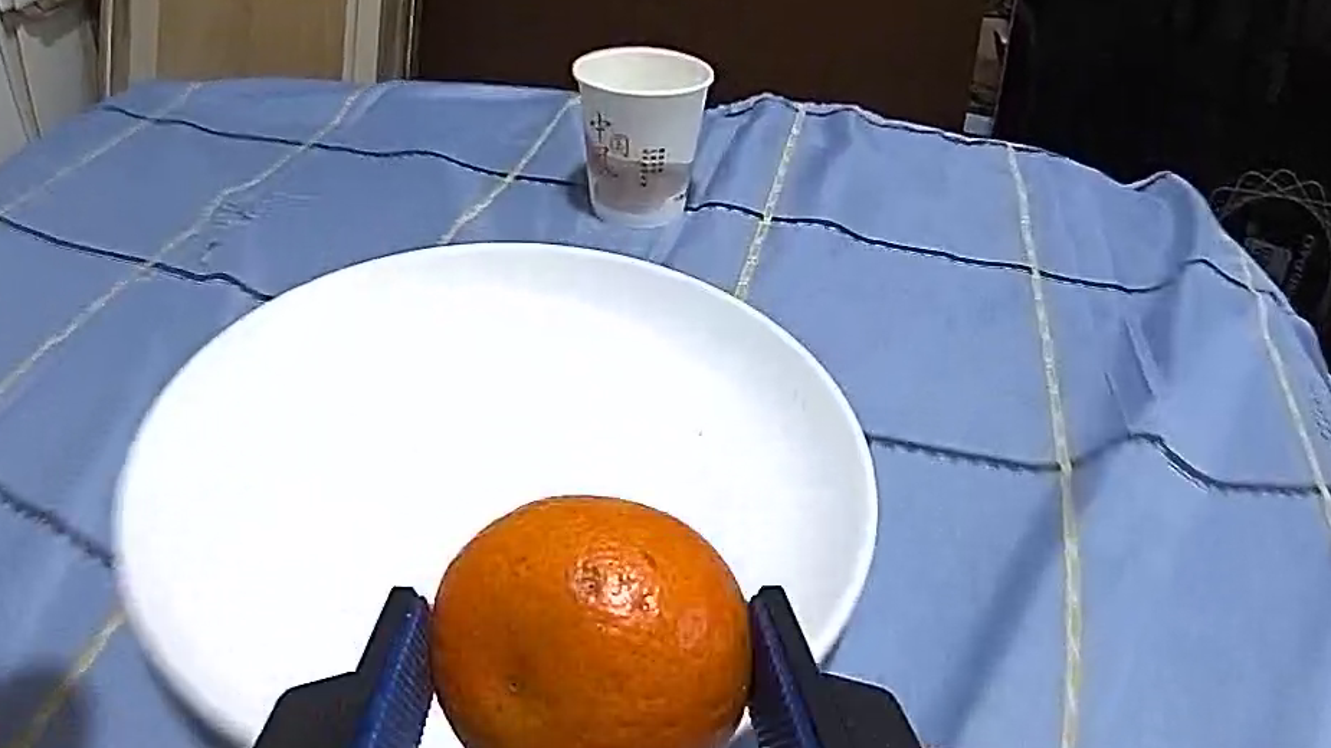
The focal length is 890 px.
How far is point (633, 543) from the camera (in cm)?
11.2
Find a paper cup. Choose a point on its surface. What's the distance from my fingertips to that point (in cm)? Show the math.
Where the fingertips would meet: at (599, 631), depth ~ 12.9 cm
Paper cup: at (645, 97), depth ~ 42.1 cm
Ahead = object depth - fingertip depth = 42.1 - 12.9 = 29.2 cm
Right of the fingertips ~ 2.5 cm
Down from the fingertips ~ -17.9 cm
Total distance = sqrt(ahead**2 + right**2 + down**2) = sqrt(29.2**2 + 2.5**2 + (-17.9)**2) = 34.3 cm
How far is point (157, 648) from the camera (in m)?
0.222
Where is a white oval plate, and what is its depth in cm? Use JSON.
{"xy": [397, 402], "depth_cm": 35.0}
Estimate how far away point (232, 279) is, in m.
0.429
